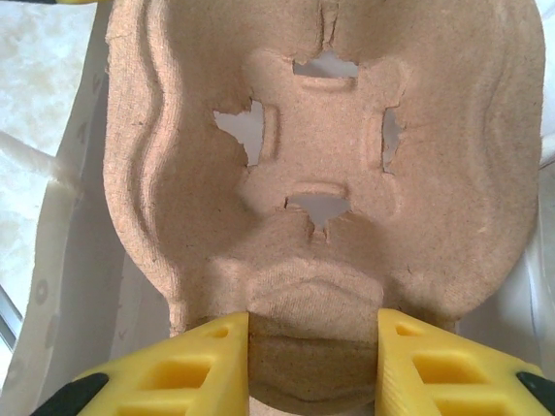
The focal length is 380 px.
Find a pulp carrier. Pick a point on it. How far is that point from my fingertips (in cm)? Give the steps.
Where the fingertips would meet: at (313, 331), depth ≈ 9.3 cm
Pulp carrier: at (320, 125), depth ≈ 13.0 cm
Forward = object depth − fingertip depth = 13.0 − 9.3 = 3.7 cm
Right of the fingertips ≈ 0.3 cm
Down from the fingertips ≈ -5.6 cm
Distance = √(forward² + right² + down²) = √(3.7² + 0.3² + (-5.6)²) = 6.7 cm
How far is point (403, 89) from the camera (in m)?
0.123
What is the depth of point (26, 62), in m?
0.407
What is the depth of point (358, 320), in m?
0.088
